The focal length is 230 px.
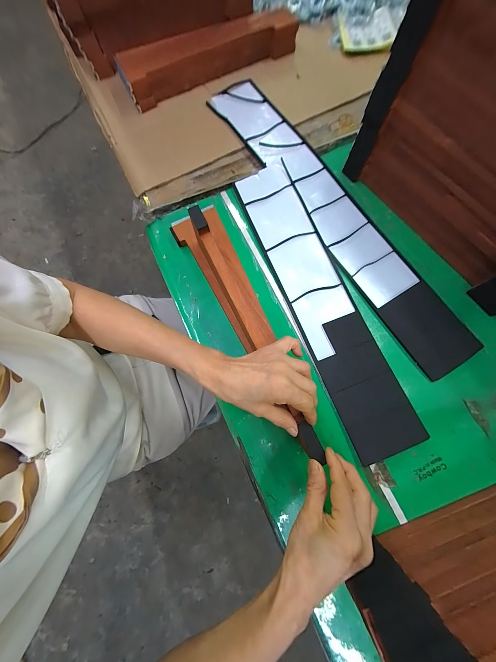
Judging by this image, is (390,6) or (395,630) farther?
(390,6)

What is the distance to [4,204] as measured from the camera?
124.5 centimetres

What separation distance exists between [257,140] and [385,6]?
1.516 feet

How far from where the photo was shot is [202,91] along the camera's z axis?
0.485 metres

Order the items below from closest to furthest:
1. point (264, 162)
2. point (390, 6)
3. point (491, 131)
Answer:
1. point (491, 131)
2. point (264, 162)
3. point (390, 6)

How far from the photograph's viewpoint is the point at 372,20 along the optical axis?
0.512 meters

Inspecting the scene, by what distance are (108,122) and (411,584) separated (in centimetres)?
80.0

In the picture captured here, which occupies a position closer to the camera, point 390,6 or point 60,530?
point 60,530

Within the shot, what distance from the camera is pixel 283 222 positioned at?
39.9 cm

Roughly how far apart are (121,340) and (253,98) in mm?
541

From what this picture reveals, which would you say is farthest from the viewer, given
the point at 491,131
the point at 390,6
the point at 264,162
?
the point at 390,6

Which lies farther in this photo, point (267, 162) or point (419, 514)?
point (267, 162)

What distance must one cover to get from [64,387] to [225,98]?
0.579 m

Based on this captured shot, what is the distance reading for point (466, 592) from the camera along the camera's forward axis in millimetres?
201

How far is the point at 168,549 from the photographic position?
33.11 inches

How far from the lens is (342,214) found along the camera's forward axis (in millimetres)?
414

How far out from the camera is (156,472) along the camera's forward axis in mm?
911

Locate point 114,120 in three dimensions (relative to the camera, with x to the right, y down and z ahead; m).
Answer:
(-0.263, -0.410, 0.459)

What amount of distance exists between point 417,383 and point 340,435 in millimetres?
135

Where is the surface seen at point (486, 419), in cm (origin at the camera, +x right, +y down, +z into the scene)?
(32.7, 12.4, 32.5)

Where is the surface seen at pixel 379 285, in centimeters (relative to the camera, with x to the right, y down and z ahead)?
(20.8, -7.1, 37.5)

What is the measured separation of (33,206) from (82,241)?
0.388 metres

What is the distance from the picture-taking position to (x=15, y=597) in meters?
0.146
